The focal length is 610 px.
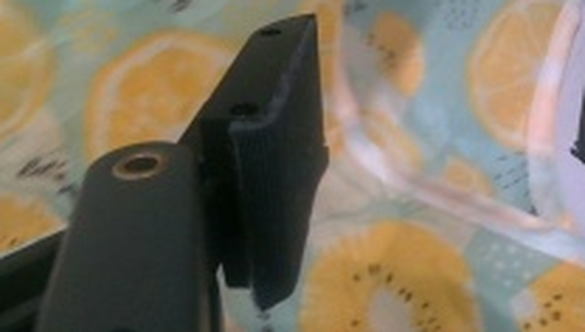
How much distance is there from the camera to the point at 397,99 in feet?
0.582

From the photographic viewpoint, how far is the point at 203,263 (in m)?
0.068

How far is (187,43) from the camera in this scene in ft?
0.661

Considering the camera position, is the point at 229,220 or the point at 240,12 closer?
the point at 229,220

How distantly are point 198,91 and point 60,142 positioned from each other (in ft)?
0.137

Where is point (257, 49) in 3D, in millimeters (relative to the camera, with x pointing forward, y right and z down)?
(104, -5, -20)

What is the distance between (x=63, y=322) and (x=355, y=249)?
11.2 cm

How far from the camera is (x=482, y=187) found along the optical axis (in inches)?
6.47

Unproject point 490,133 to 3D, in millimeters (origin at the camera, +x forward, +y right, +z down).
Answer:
(167, 56, -9)

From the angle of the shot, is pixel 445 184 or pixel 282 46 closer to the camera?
pixel 282 46

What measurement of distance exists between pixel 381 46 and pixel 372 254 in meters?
0.064

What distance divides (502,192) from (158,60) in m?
0.113

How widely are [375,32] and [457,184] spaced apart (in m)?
0.055

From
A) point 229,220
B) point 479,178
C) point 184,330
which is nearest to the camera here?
point 184,330

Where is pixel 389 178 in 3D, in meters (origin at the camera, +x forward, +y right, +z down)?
(0.170, 0.027, 0.004)

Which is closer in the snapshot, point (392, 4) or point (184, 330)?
point (184, 330)

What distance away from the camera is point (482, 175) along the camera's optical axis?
0.165 meters

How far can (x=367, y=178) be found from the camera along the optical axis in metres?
0.171

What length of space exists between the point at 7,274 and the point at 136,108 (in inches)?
4.76

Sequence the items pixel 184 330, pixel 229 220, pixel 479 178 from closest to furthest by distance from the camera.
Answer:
1. pixel 184 330
2. pixel 229 220
3. pixel 479 178

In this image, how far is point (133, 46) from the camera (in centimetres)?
20.5

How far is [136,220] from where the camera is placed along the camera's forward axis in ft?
0.239

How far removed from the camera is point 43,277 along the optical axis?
0.264 ft
